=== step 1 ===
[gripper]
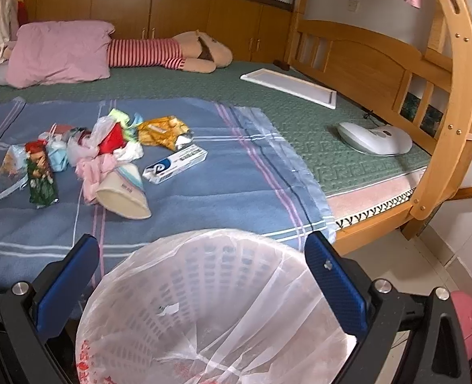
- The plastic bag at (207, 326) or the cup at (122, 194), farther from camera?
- The plastic bag.
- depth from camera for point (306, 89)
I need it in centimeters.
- 124 cm.
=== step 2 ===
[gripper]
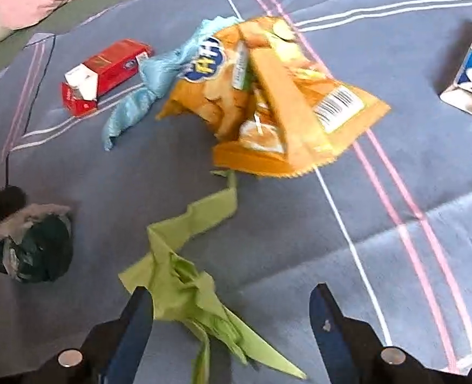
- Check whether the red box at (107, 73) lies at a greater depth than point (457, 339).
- Yes.
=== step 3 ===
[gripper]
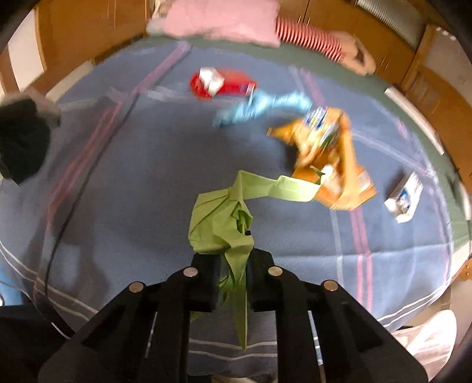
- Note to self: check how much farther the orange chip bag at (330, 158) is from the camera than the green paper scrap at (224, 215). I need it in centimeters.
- 6 cm.
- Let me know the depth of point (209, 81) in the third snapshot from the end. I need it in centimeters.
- 104 cm.
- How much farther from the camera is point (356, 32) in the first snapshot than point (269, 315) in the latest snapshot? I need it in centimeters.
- 99 cm.
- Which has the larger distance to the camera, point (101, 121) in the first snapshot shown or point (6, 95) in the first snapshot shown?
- Point (6, 95) in the first snapshot shown.
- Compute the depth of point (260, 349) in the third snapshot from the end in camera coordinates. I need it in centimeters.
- 34 cm.
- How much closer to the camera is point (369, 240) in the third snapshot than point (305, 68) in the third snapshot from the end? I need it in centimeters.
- 142 cm.
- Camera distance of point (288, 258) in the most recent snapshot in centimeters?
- 15 cm.
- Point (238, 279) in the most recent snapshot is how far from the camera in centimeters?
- 9 cm.
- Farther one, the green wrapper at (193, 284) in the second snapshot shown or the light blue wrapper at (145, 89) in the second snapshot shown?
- The light blue wrapper.
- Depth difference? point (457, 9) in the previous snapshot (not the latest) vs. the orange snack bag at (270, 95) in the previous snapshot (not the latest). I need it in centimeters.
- 9 cm.
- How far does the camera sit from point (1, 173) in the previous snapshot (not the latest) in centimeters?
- 31 cm.
